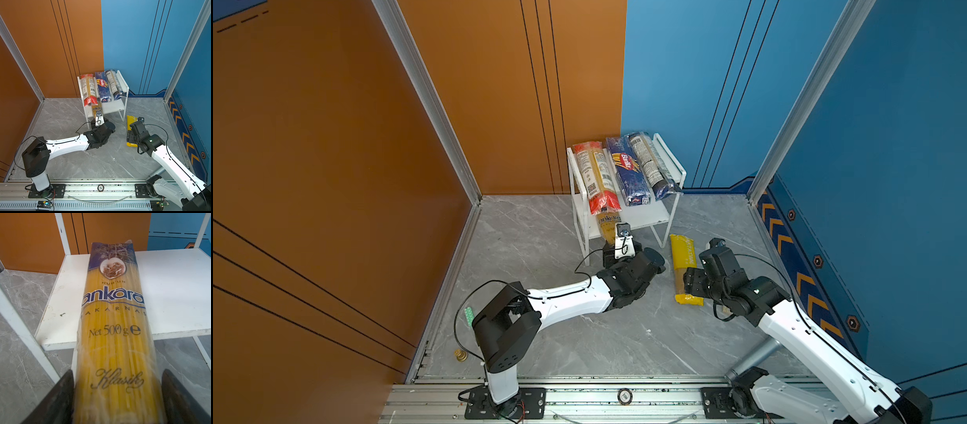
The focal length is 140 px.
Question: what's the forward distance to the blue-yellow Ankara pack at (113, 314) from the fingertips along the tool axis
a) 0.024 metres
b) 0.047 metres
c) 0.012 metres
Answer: b) 0.047 metres

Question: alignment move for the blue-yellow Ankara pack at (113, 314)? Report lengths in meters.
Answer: left 0.003 metres / up 0.018 metres

